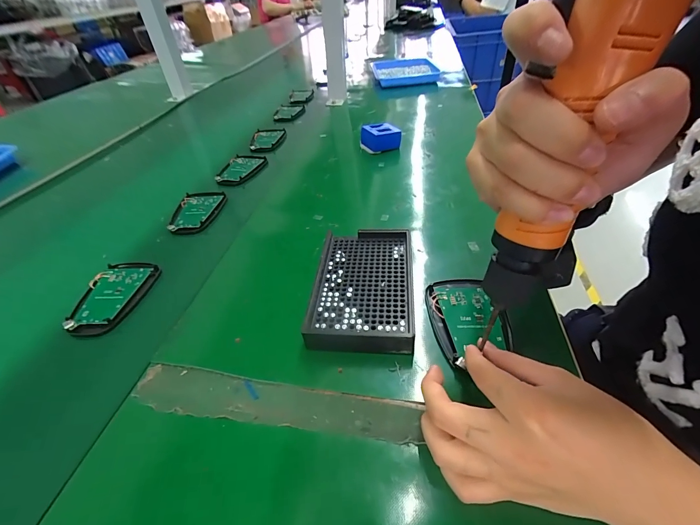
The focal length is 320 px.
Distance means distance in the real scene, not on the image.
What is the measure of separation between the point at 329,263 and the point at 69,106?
1.211 meters

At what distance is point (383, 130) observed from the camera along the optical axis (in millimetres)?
539

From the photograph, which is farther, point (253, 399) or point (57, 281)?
point (57, 281)

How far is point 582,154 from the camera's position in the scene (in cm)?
13.0

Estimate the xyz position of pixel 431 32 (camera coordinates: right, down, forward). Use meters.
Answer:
(0.417, -1.174, 1.630)

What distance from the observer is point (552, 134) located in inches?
5.11

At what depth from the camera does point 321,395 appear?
0.242m

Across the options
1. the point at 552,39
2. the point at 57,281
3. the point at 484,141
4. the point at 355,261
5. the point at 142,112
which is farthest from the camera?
the point at 142,112

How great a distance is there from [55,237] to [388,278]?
1.953 feet

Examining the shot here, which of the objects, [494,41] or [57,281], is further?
[494,41]

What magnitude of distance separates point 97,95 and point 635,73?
134.2cm

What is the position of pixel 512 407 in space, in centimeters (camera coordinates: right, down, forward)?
(8.4, 7.5, 16.4)

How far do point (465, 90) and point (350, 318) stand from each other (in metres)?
0.724

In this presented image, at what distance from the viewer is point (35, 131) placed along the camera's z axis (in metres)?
1.024

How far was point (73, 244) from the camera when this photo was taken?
569 millimetres

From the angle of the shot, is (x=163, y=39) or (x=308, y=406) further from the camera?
(x=163, y=39)

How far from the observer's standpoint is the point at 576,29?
0.398 ft

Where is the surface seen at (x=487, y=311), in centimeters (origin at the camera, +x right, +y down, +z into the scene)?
(11.9, 4.3, 27.5)

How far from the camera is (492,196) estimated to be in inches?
6.27

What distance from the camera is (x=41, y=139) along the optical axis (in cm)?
104.8

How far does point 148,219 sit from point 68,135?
74.8 cm

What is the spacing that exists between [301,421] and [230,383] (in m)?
0.069

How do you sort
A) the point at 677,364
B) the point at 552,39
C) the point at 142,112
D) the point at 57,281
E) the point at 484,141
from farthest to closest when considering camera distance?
the point at 142,112
the point at 57,281
the point at 677,364
the point at 484,141
the point at 552,39
